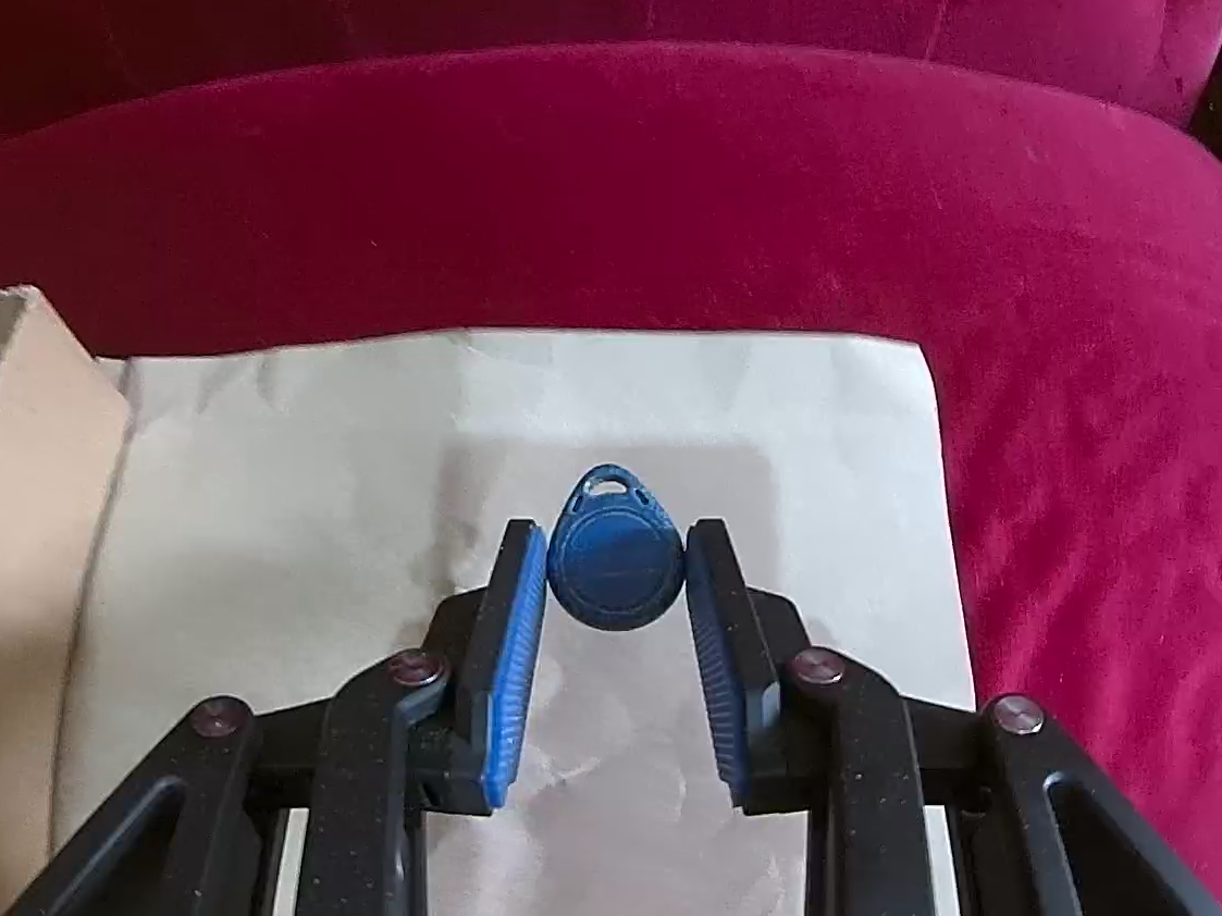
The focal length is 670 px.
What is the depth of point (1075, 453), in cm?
19.1
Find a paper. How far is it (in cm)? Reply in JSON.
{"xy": [299, 508], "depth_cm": 17.7}
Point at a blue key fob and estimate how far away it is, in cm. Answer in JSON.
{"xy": [614, 543], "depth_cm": 12.4}
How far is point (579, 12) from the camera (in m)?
0.34
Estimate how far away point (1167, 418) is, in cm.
19.8
